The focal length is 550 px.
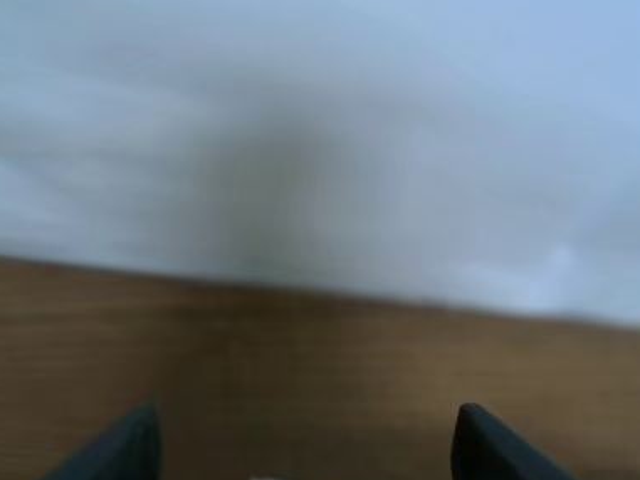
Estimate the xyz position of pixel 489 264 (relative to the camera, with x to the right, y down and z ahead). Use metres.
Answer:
(0.086, 0.012, 0.281)

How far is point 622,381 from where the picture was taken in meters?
0.288

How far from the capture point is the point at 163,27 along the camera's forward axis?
189mm

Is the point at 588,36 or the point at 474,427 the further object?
the point at 588,36

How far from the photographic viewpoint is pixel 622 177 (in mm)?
231

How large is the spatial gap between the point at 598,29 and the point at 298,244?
6.32 inches

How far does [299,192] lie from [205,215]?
0.052 m

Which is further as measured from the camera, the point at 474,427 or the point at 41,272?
the point at 41,272

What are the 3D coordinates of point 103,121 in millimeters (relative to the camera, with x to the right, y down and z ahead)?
(-91, -50, 225)

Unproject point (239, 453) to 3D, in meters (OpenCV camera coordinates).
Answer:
(-0.038, 0.099, 0.251)

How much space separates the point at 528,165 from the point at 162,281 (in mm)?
200

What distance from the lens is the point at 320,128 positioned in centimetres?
22.0

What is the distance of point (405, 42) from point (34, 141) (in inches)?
6.54

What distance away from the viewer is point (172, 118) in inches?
8.73

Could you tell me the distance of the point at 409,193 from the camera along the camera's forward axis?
0.246m

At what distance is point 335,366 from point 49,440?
0.460 ft

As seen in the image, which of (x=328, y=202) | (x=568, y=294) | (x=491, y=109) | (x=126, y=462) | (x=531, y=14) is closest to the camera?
(x=126, y=462)

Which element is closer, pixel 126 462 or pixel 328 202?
pixel 126 462

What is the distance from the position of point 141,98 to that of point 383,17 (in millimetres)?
99

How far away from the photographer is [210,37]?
0.192 m

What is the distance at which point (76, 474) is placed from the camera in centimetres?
7.0

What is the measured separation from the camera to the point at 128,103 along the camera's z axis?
0.712ft

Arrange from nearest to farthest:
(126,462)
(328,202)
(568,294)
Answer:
(126,462)
(328,202)
(568,294)
